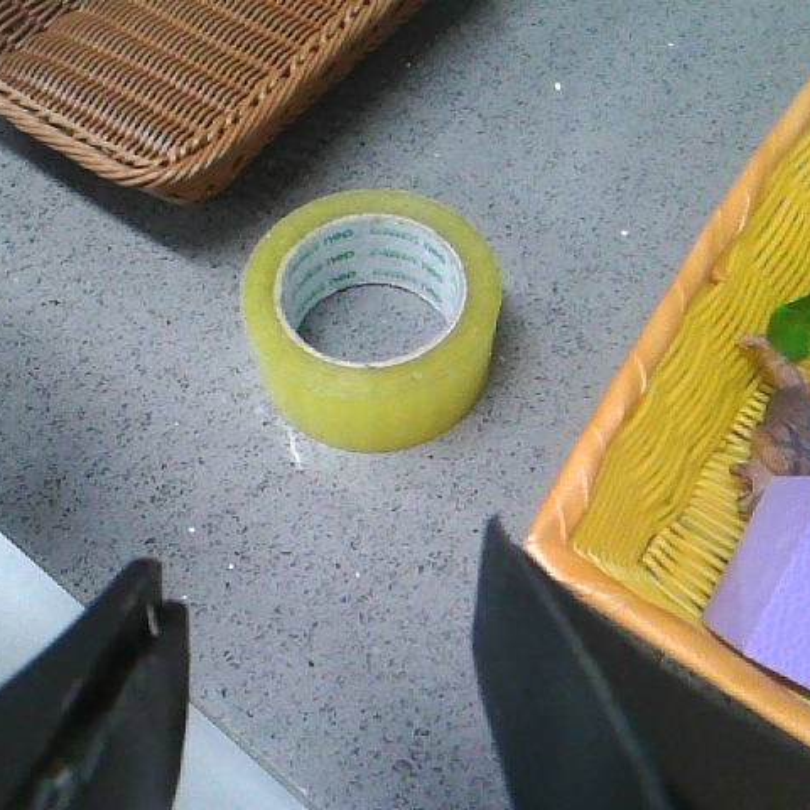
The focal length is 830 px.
If the yellow tape were slid straight toward the purple block at pixel (780,606), would it move left or right across the image?
Right.
If a person looks straight into the lens, is the purple block at pixel (780,606) on their right side relative to the yellow tape?
No.
Suppose a radar at the camera lens pinged once. Would the echo off the purple block at pixel (780,606) arrive before the echo off the yellow tape?
Yes.
